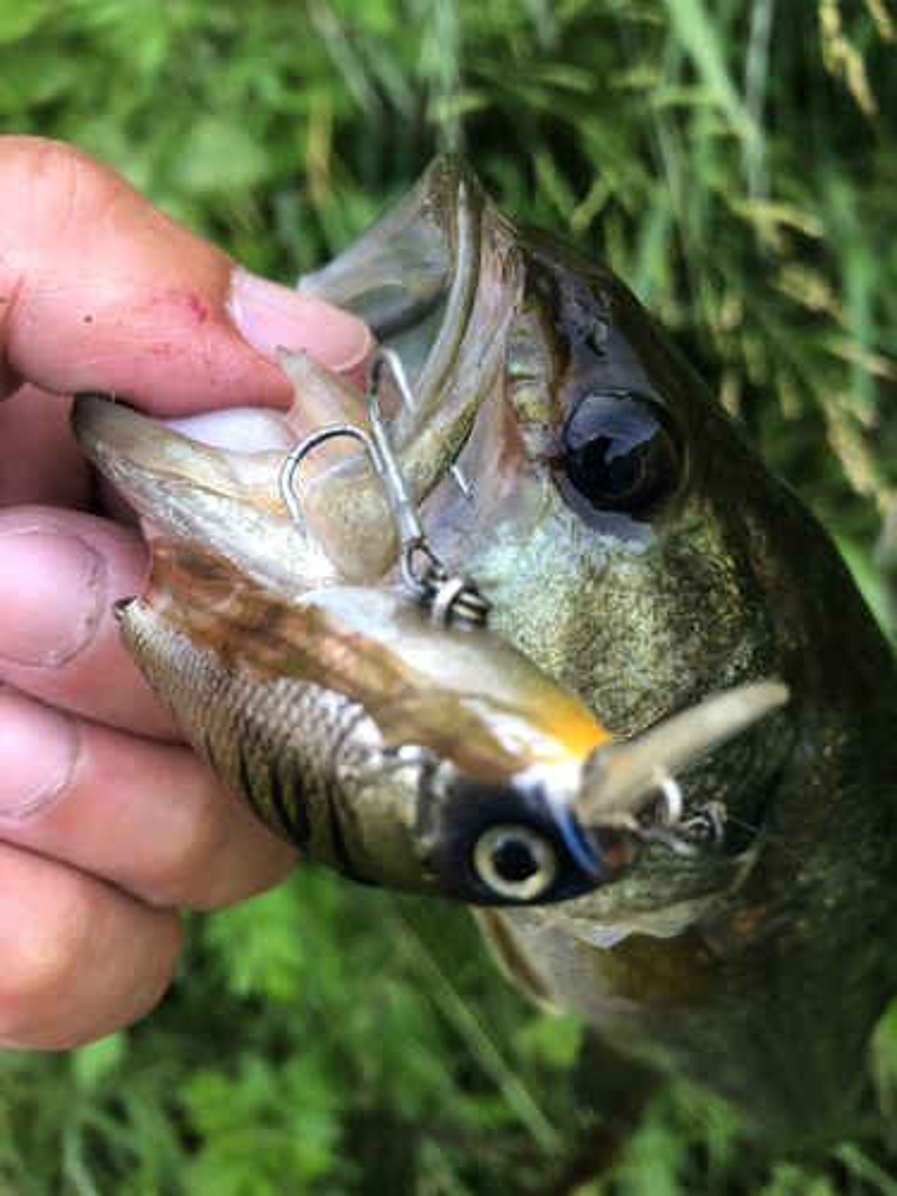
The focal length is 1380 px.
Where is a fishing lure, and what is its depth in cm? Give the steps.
Location: (412, 721)
Edges: (130, 601), (690, 850)
Apparent size = √((690 − 130)² + (850 − 601)²) = 613 px
Physical size ≈ 5.1 cm
Distance from the camera = focal length × physical size / apparent size = 1380 × 5.1 / 613 = 11.5 cm
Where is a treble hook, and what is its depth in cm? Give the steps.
Location: (398, 503)
Edges: (371, 357), (472, 623)
Apparent size = √((472 − 371)² + (623 − 357)²) = 285 px
Physical size ≈ 2.5 cm
Distance from the camera = focal length × physical size / apparent size = 1380 × 2.5 / 285 = 12.1 cm
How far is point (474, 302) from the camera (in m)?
0.143
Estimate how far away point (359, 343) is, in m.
0.171
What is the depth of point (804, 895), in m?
0.183
